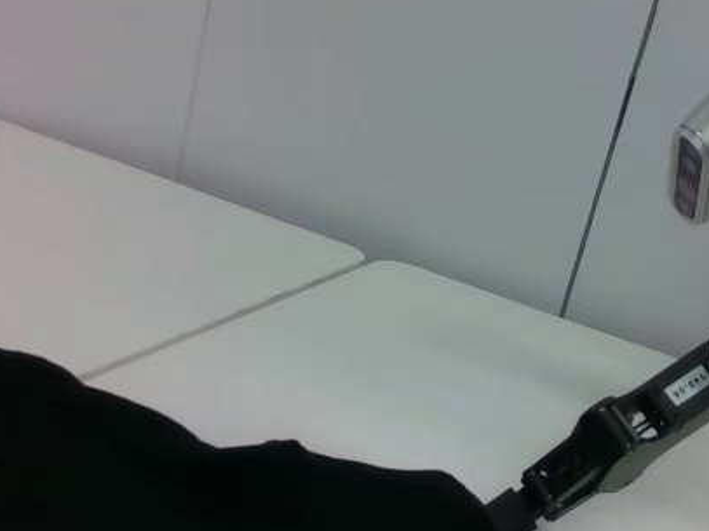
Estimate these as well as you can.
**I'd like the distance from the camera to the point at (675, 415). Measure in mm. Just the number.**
473

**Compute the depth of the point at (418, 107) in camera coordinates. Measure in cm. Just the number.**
91

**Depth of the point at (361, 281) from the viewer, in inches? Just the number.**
33

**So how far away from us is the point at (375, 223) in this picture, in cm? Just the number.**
94

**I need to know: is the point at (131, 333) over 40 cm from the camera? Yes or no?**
Yes

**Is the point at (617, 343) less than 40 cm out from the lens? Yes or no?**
No

